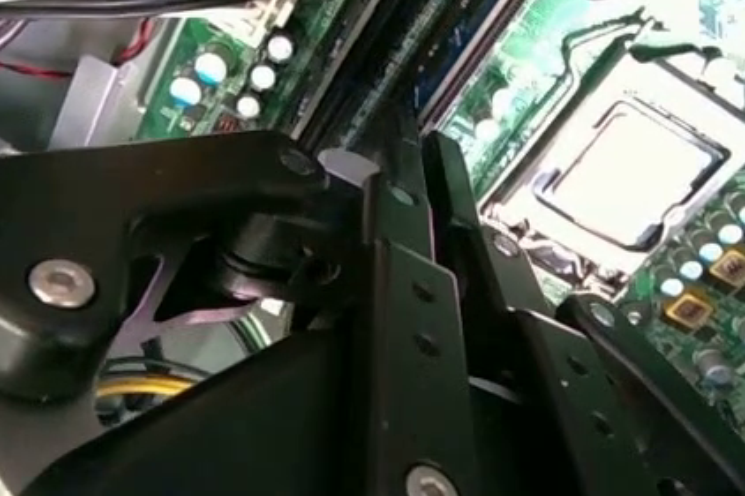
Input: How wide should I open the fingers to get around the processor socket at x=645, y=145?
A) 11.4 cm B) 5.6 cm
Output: B
